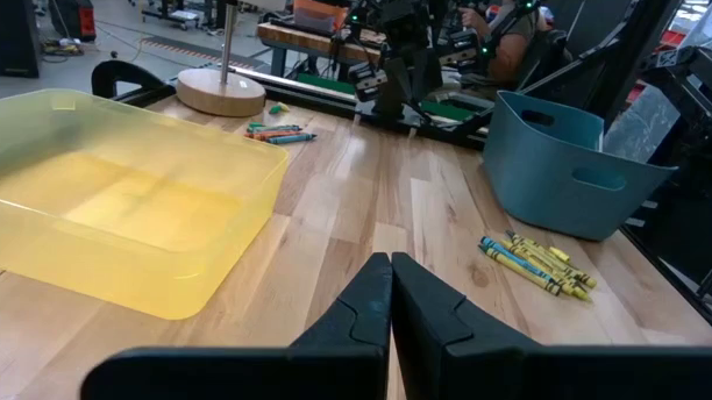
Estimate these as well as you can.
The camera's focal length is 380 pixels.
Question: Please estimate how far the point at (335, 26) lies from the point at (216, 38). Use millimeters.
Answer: 3853

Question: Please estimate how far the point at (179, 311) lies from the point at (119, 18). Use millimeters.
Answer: 6069

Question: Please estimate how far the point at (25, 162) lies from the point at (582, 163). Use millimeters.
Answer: 582

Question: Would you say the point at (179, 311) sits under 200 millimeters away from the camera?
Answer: No.

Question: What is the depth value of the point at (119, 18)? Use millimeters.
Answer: 4931

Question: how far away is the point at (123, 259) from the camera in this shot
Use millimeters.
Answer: 225

